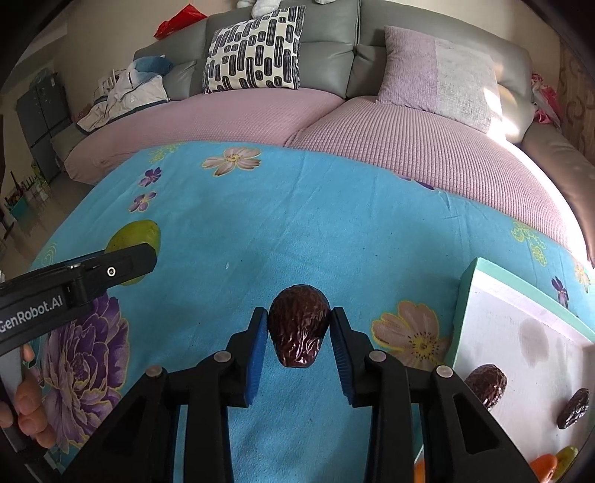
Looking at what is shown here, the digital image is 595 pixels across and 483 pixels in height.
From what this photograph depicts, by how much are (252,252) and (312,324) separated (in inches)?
4.17

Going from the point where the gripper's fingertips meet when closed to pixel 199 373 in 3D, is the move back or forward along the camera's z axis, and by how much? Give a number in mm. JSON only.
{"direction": "back", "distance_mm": 63}

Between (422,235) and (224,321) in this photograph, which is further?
(422,235)

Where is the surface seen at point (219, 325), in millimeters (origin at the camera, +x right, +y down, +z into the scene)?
(-56, 52, 155)

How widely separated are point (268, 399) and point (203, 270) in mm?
119

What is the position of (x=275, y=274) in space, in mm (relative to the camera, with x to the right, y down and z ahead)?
(-17, 15, 182)

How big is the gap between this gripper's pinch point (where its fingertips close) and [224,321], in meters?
0.062

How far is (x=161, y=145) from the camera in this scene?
1.215 feet

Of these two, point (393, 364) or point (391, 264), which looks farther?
point (391, 264)

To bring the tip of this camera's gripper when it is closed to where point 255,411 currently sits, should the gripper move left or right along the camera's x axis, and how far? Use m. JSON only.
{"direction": "left", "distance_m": 0.027}

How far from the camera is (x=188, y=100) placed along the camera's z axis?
63.2 centimetres

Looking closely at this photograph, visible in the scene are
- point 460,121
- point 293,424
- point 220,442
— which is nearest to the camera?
point 220,442

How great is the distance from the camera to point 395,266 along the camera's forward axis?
0.591ft

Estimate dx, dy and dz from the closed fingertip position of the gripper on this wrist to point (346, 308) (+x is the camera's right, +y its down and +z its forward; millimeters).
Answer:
(36, 2, 32)

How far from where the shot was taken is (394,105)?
473 mm

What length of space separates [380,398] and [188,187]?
0.295 m

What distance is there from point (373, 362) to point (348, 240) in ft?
0.452

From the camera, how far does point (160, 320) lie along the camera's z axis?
15.6cm

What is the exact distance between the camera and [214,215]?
0.749ft

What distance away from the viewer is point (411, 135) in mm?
340

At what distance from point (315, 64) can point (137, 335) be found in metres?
0.907

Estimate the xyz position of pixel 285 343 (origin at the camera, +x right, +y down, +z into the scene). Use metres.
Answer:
(-0.005, 0.043, 0.107)

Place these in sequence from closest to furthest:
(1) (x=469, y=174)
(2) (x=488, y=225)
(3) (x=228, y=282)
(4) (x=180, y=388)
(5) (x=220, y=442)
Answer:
(5) (x=220, y=442) < (4) (x=180, y=388) < (3) (x=228, y=282) < (2) (x=488, y=225) < (1) (x=469, y=174)

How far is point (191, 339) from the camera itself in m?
0.148

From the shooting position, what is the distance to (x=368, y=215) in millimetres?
216

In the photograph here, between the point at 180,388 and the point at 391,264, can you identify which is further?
the point at 391,264

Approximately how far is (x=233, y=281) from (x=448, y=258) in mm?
196
